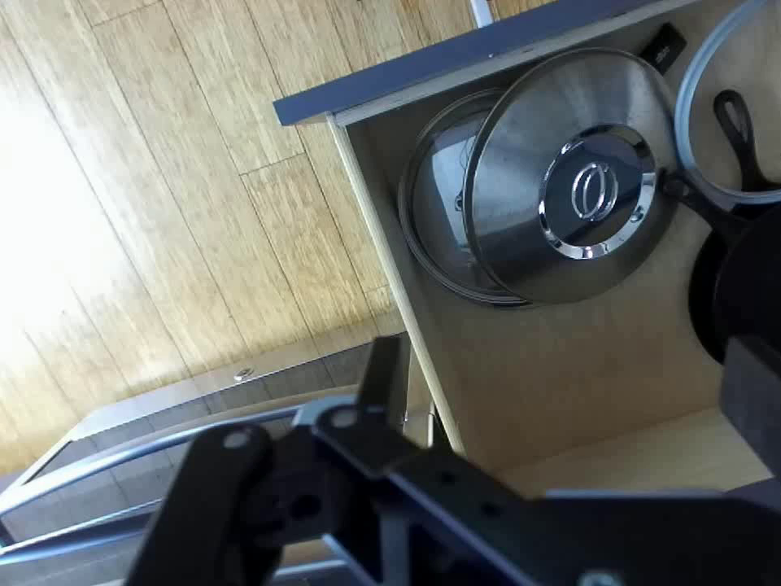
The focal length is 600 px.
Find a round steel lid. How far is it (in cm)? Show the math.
Location: (566, 208)
Endpoints: (467, 175), (660, 175)
Size in the image = 660 − 467 = 193 px
True size ≈ 20.5 cm
Depth = focal length × true size / size in the image = 600 × 20.5 / 193 = 63.7 cm
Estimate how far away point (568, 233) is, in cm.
63.8
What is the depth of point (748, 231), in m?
0.64
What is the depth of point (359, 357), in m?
1.19
